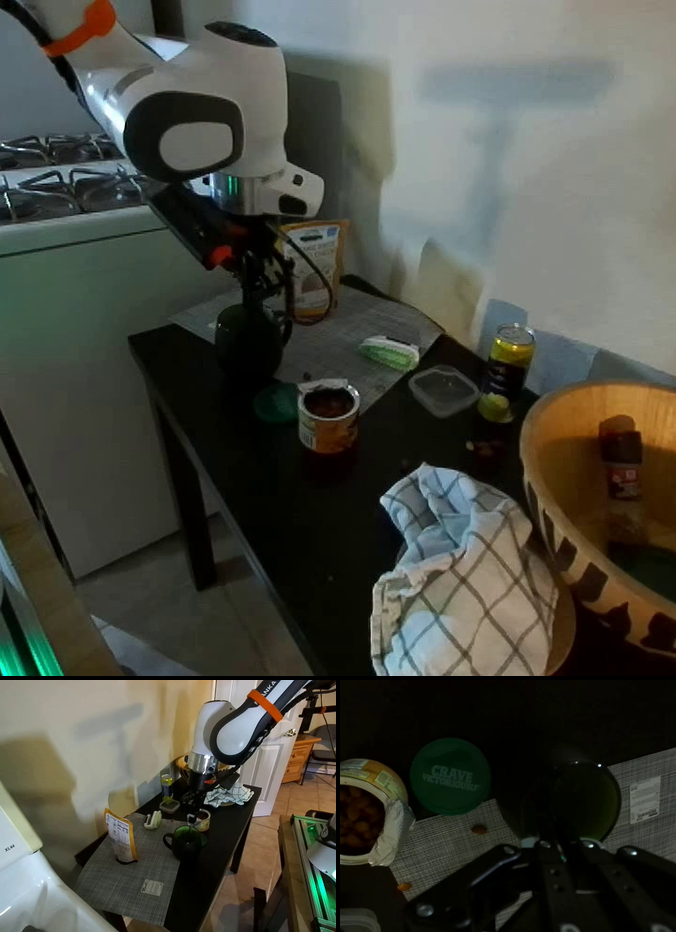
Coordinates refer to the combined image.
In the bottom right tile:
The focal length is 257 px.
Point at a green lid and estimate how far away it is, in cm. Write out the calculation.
Location: (450, 776)
Endpoints: (409, 776), (490, 776)
Apparent size = 490 - 409 = 81 px
Real size: about 8.5 cm
Depth = focal length * real size / apparent size = 257 * 8.5 / 81 = 27.0 cm
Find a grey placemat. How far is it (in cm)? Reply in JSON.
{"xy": [670, 785], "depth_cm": 34.9}
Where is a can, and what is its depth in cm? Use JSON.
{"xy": [343, 820], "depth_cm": 24.0}
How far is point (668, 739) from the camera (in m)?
0.321
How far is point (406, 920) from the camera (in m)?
0.078
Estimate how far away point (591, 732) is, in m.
0.296
